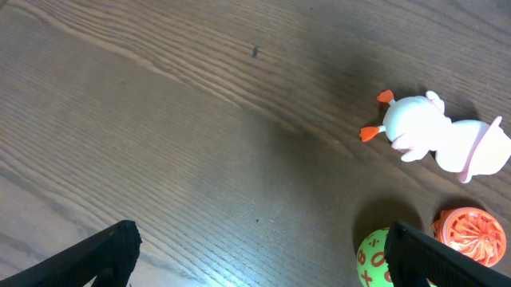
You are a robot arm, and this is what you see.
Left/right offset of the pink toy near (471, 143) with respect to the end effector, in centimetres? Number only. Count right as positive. 19.0
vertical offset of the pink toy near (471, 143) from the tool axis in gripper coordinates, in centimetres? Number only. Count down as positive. 2.8
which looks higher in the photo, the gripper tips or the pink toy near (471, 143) the pink toy near (471, 143)
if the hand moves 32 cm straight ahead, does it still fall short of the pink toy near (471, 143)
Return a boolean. false
